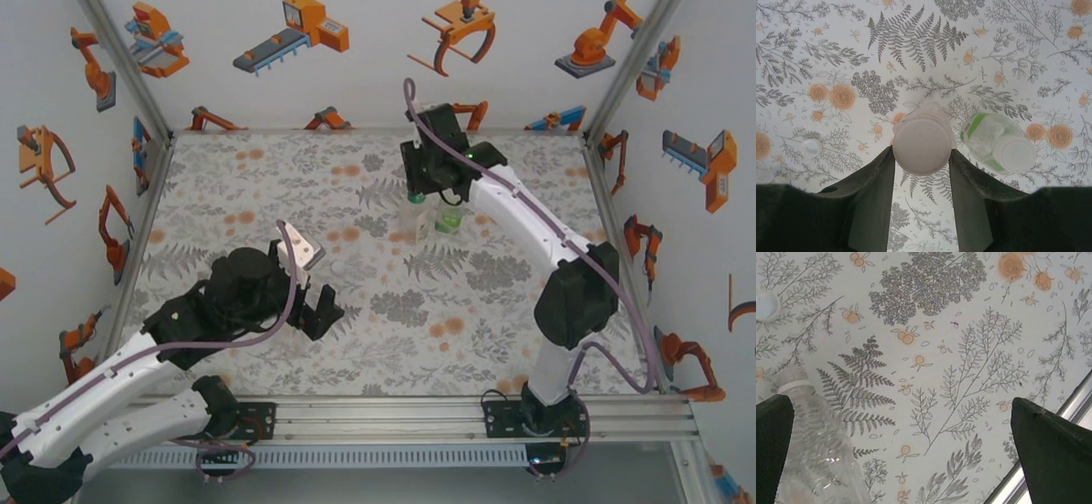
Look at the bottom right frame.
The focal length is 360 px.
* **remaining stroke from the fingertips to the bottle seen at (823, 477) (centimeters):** 4.6
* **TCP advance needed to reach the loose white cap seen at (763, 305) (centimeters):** 18.6
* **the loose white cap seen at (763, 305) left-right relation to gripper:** left
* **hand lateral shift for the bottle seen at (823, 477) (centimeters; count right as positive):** -7.0
